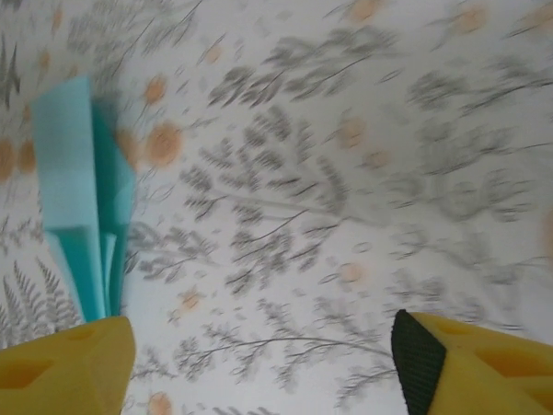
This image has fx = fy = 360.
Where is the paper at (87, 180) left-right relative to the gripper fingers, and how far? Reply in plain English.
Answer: Roughly 4.3 inches to the left for the paper.
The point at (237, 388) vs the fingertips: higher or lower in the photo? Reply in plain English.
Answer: The point at (237, 388) is lower in the photo.
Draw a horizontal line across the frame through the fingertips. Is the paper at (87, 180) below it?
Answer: No.
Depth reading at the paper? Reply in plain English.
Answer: Looks like 8.9 inches.
